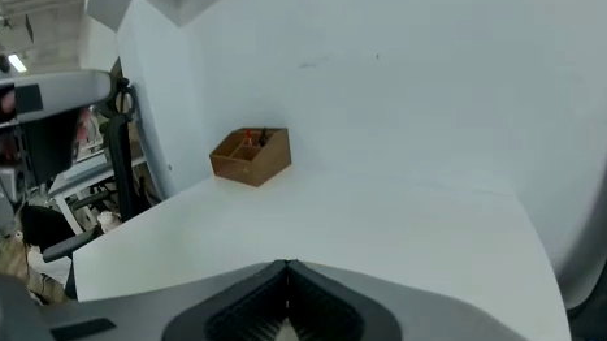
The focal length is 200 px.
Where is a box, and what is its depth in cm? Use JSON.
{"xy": [239, 160], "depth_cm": 50.1}
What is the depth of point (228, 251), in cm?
31.6
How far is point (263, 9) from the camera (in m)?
0.465
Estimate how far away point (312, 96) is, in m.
0.494
